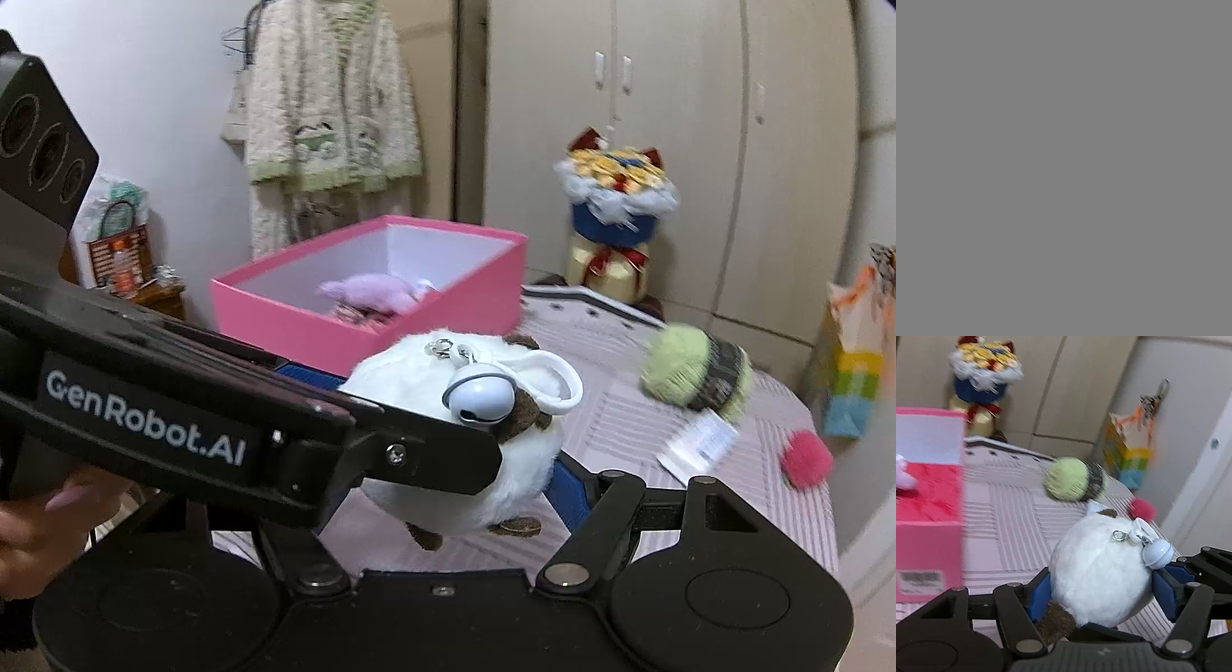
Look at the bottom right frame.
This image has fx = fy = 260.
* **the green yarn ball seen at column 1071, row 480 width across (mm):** 80
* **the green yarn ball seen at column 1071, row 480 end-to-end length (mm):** 113
